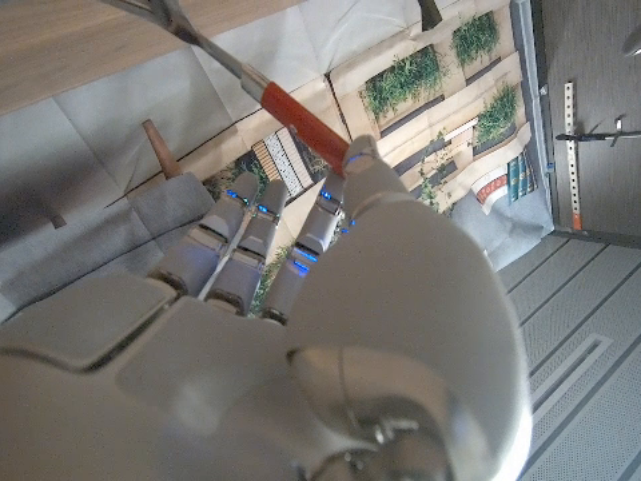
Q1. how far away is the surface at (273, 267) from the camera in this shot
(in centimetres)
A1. It's roughly 64.9 cm from the lens.

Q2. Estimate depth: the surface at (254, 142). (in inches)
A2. I'd estimate 23.7 in.

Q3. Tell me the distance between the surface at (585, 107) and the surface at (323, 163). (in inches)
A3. Around 77.6 in.

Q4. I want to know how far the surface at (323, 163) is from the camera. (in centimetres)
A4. The surface at (323, 163) sits about 69.0 cm away.

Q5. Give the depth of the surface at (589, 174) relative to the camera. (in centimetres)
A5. 187.4 cm, roughly.

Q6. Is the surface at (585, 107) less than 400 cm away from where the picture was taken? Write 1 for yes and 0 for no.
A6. 1

